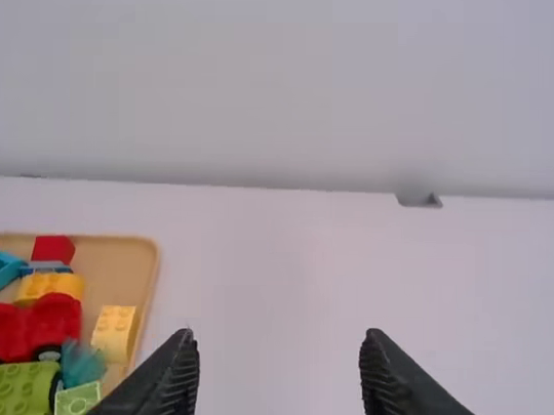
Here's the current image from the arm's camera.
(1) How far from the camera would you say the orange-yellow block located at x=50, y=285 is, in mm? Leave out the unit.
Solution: 390
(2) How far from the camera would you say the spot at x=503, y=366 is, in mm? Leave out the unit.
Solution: 388
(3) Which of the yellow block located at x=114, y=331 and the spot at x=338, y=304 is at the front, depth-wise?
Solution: yellow block located at x=114, y=331
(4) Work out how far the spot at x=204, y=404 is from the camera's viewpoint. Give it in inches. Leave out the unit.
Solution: 13.3
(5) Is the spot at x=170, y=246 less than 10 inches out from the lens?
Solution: No
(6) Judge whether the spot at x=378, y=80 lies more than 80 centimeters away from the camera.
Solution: No
